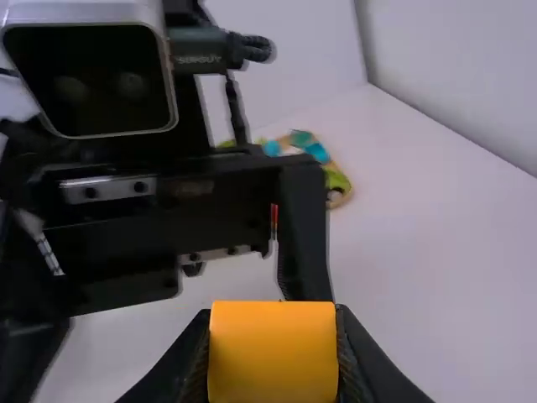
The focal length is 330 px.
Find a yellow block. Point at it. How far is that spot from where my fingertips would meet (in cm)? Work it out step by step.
Where the fingertips would meet: at (271, 326), depth: about 9.5 cm
Yellow block: at (273, 350), depth: about 7.9 cm
Forward = object depth - fingertip depth = 7.9 - 9.5 = -1.6 cm
Right of the fingertips: about 0.0 cm
Down from the fingertips: about 0.0 cm
Distance = sqrt(forward^2 + right^2 + down^2) = sqrt((-1.6)^2 + 0.0^2 + 0.0^2) = 1.6 cm
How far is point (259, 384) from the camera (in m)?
0.078
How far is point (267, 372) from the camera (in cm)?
7.8
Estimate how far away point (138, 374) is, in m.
0.362
